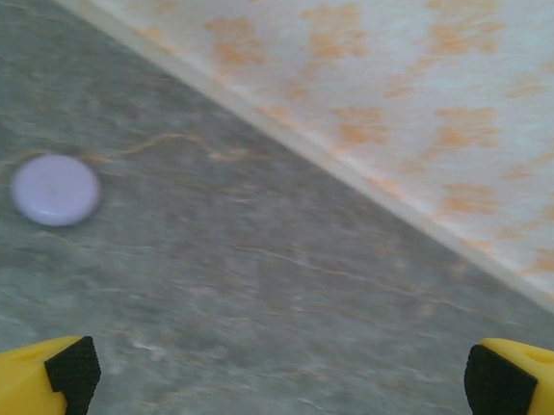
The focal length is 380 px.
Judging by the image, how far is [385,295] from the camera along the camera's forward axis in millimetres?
348

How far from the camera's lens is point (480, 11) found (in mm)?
264

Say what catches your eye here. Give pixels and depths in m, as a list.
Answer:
- round lilac charging case [56, 190]: 0.246 m

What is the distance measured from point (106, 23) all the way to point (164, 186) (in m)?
0.173

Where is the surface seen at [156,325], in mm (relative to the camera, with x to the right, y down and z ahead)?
(-81, 80, 254)

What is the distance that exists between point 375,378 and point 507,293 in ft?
0.713

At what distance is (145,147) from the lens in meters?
0.306

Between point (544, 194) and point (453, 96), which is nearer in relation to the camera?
point (453, 96)

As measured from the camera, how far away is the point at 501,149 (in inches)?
13.46

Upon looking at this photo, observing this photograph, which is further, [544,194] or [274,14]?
[544,194]

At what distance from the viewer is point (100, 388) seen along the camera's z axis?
0.742 feet

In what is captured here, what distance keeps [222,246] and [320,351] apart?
0.374 ft

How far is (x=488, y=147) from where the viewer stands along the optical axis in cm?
34.5

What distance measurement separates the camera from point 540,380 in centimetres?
6.5

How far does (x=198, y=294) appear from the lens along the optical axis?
10.84 inches

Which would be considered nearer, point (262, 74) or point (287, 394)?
point (287, 394)

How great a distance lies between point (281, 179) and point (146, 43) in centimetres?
18.2

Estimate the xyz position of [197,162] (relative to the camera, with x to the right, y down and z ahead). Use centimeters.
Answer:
(-6.7, -3.8, 32.1)
